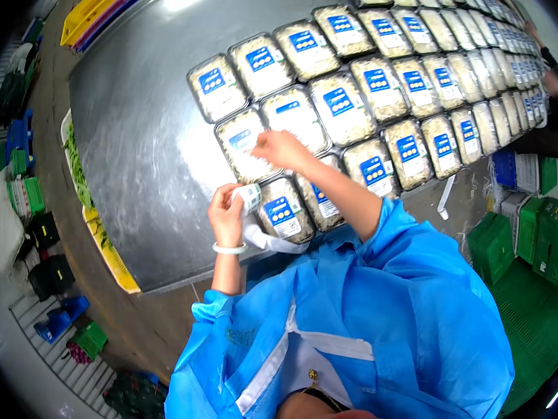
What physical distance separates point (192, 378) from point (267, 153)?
37.0 cm

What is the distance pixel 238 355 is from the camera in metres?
0.205

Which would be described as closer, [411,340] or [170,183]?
[411,340]

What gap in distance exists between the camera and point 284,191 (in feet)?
1.686

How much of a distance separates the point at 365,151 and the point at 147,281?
846 mm

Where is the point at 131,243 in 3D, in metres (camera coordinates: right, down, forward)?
(-0.538, 0.123, 0.640)

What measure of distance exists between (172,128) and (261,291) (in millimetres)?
518

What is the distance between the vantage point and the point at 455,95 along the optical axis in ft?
1.313

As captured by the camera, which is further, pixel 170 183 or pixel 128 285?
pixel 128 285

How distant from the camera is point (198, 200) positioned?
1.955 feet

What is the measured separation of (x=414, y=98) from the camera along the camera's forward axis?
421 millimetres

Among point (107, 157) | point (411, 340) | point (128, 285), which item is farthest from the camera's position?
point (128, 285)

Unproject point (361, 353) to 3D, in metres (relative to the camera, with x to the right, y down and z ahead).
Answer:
(0.062, 0.109, 0.127)

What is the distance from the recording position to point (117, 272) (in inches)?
36.81

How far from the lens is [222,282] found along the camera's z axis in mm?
395

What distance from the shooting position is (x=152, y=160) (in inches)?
22.53

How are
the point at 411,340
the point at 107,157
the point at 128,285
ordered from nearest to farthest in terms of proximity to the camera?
1. the point at 411,340
2. the point at 107,157
3. the point at 128,285

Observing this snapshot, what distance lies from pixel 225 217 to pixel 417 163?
493 millimetres

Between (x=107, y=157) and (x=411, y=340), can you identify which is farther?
(x=107, y=157)

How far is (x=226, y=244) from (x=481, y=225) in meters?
1.974

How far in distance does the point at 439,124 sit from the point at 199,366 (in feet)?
2.459

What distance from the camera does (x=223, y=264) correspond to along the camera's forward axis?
39.5cm

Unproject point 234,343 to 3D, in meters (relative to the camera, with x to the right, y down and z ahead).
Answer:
(-0.055, 0.162, 0.220)
